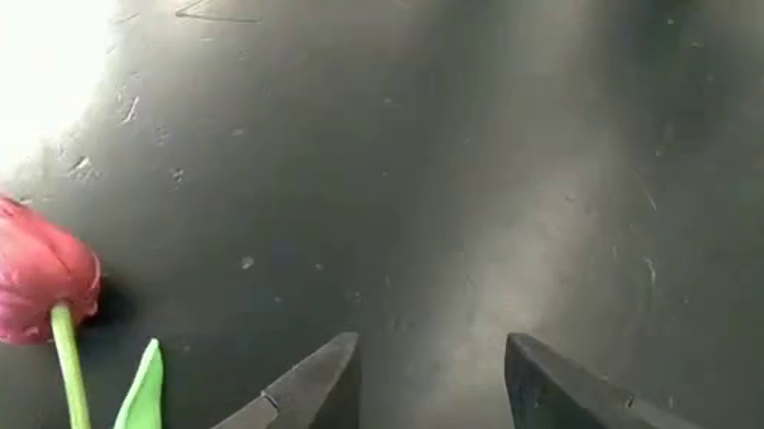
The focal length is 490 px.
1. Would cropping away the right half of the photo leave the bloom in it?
yes
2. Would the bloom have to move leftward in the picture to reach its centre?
no
